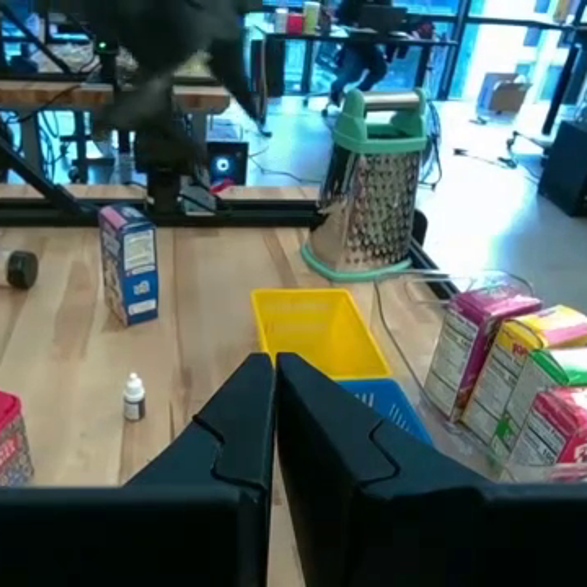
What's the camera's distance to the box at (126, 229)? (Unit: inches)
21.9 inches from the camera.
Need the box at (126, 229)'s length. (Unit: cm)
I'd guess 13.3 centimetres.
